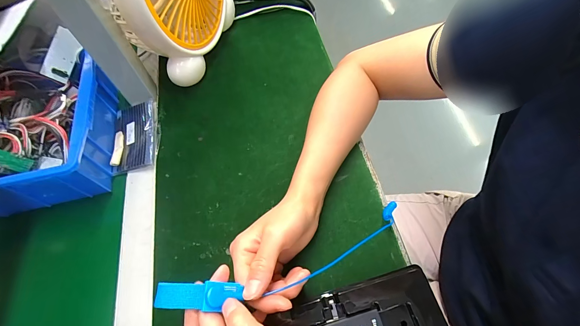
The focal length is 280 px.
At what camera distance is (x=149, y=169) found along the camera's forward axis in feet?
1.27

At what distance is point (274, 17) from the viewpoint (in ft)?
1.79

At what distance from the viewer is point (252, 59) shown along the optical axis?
1.620 feet

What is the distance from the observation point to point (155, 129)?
417 mm

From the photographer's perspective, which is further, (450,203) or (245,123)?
(450,203)

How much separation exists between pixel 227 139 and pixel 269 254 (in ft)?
0.71

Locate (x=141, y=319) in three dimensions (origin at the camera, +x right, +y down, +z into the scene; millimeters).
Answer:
(-163, 172, 302)

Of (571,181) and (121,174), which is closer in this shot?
(571,181)

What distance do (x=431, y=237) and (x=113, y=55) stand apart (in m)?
0.55

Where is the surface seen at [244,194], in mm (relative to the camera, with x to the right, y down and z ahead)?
(-62, 42, 373)

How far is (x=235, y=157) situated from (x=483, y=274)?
0.35 meters

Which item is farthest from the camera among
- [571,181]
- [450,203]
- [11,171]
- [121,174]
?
[450,203]

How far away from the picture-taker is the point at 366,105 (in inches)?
14.48

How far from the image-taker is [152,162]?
1.284 feet

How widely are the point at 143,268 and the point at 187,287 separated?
136mm

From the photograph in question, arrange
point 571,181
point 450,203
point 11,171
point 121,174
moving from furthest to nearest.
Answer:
point 450,203 > point 121,174 > point 11,171 > point 571,181

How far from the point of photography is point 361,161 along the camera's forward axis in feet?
1.28

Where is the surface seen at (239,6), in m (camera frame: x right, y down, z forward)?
(-0.106, -0.330, 0.579)

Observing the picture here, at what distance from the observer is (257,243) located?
265 millimetres

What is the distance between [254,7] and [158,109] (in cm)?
28.3

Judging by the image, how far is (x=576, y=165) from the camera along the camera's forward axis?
7.90 inches

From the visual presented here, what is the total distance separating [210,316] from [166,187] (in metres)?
0.21

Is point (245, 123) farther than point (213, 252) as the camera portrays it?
Yes
